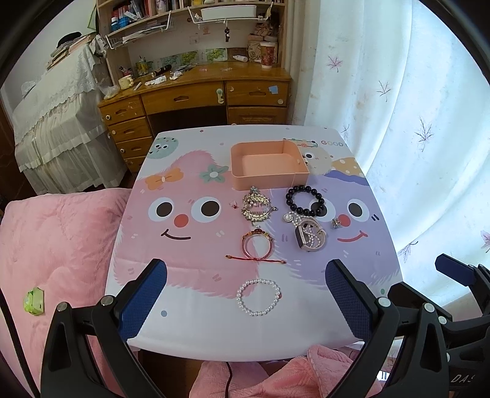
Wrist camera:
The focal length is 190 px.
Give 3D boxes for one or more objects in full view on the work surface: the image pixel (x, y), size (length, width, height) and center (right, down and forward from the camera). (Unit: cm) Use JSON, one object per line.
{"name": "orange plastic box", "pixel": [262, 165], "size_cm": [18.4, 14.8, 4.8], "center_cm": [6.0, -9.1, 47.3]}

